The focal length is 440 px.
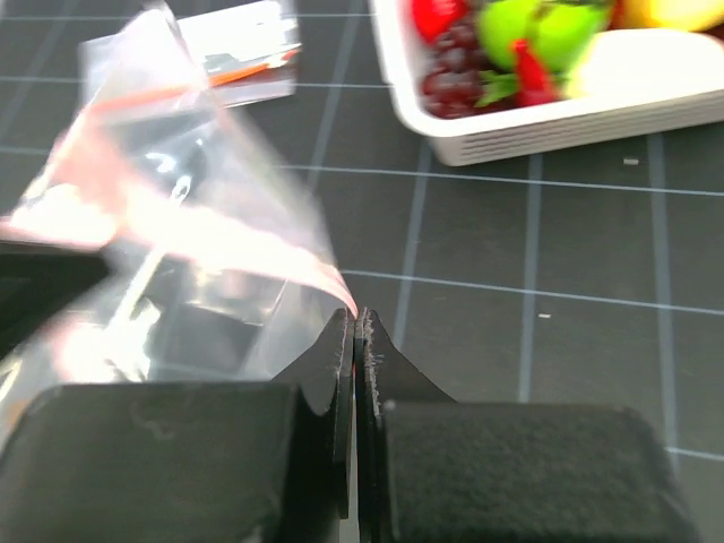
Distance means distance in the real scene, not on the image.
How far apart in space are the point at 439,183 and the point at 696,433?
0.922 feet

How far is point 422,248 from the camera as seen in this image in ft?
1.309

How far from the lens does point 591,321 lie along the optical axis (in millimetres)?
354

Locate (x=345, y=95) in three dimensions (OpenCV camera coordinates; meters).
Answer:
(-0.020, -0.189, 0.476)

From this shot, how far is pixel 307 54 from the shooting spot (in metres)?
0.506

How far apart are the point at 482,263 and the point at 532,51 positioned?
0.556 feet

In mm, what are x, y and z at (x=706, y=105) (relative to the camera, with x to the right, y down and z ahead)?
(274, -132, 351)

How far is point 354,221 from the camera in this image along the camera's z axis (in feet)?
1.374

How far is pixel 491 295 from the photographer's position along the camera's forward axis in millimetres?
374

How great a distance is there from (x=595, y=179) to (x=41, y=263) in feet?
1.355

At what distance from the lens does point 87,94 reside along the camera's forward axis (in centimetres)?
53.6

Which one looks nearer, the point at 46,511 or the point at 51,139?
the point at 46,511

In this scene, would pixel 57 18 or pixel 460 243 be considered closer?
pixel 460 243

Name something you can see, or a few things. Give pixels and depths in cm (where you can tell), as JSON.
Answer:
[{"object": "pink strip", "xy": [270, 249]}, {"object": "basket", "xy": [543, 125], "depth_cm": 34.1}]

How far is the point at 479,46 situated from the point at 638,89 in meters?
0.134

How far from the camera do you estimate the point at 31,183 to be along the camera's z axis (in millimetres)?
497

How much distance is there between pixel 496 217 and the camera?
1.308 ft

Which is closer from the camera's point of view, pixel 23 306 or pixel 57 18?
pixel 23 306
